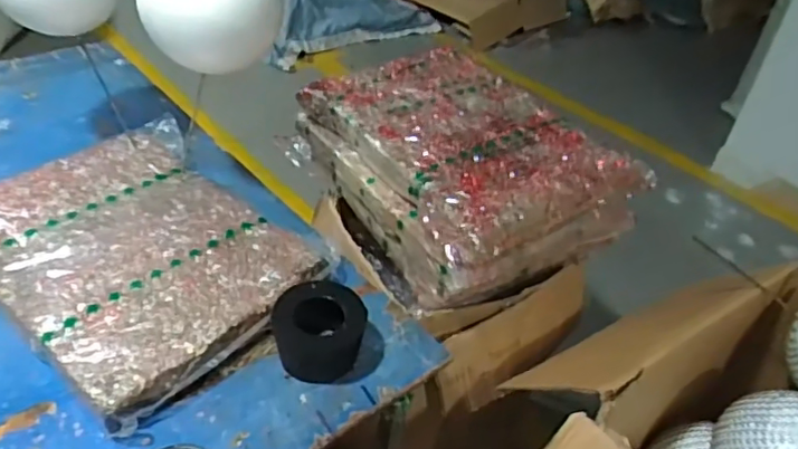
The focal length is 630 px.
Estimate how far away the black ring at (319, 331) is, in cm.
80.1
